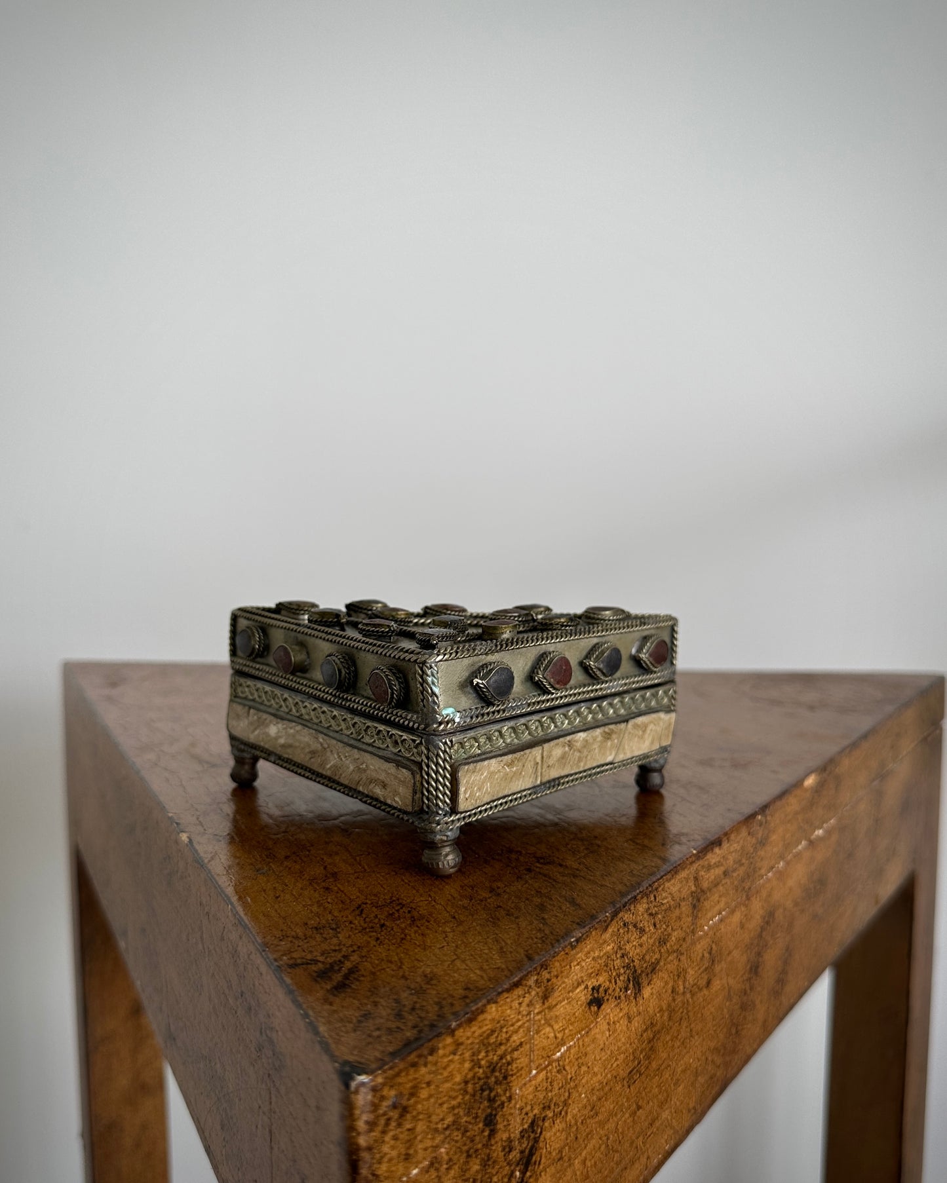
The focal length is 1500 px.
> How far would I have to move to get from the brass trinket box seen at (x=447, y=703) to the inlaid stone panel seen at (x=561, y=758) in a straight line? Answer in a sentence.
The segment joining the brass trinket box seen at (x=447, y=703) and the inlaid stone panel seen at (x=561, y=758) has a length of 53 mm.
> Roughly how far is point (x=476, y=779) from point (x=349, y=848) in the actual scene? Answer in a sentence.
The Euclidean distance from point (x=476, y=779) to point (x=349, y=848) measures 54 mm.
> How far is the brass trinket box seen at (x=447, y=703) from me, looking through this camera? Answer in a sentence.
The brass trinket box seen at (x=447, y=703) has a depth from the camera of 423 mm.
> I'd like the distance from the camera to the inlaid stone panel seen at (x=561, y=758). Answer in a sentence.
The camera sees the inlaid stone panel seen at (x=561, y=758) at a depth of 458 mm.
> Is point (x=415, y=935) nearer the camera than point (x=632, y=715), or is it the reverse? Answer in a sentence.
Checking point (x=415, y=935) against point (x=632, y=715), the one with less depth is point (x=415, y=935).
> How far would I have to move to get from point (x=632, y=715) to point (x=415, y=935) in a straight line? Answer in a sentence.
The distance separating point (x=632, y=715) and point (x=415, y=935) is roughly 116 mm.
